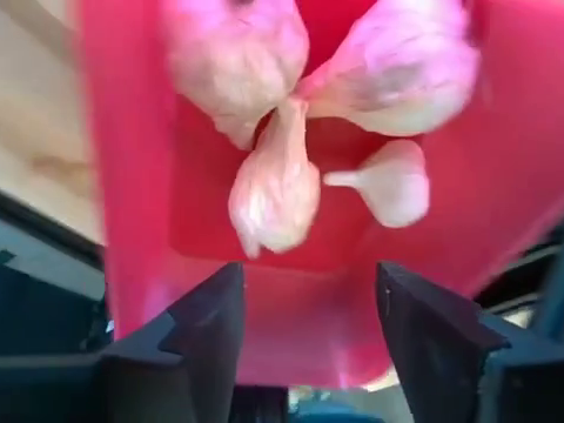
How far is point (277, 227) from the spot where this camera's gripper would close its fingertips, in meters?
0.033

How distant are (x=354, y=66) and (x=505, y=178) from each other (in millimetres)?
59

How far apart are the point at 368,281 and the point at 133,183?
135 millimetres

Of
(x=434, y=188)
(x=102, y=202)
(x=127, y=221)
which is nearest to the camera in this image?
(x=102, y=202)

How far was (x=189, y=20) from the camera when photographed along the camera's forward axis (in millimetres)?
101

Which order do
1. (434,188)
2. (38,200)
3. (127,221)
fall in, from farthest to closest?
(38,200)
(434,188)
(127,221)

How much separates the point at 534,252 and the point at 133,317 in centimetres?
19.8

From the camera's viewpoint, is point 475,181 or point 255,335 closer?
point 475,181

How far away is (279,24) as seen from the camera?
0.337ft

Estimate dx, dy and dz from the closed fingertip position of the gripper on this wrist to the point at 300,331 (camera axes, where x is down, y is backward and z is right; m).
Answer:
(0.043, -0.088, -0.001)

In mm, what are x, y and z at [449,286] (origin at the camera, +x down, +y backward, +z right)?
(28, -144, 63)

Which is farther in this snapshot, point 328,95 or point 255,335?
point 255,335

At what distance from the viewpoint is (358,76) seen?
0.360ft

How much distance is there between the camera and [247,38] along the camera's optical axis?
0.335 ft

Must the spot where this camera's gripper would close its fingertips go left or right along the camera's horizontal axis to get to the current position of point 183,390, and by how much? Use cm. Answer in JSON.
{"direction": "left", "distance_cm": 2.4}

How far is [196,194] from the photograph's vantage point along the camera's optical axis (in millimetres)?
183

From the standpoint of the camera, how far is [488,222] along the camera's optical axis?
0.414 feet

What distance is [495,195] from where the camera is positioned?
12.3 centimetres

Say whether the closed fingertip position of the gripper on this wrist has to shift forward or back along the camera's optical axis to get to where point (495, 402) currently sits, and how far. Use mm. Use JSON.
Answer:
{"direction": "back", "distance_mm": 52}

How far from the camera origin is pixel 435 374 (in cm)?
7.4

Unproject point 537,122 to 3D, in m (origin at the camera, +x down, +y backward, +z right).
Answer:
(-0.024, -0.105, 0.070)

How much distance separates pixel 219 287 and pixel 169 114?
3.44 inches

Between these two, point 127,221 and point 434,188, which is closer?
point 127,221

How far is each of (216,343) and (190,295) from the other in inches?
0.52

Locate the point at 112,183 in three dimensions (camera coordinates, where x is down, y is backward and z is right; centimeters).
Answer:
(-0.7, -9.8, -4.4)

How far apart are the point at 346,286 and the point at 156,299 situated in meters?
0.110

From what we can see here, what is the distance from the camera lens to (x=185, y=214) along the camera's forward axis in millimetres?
192
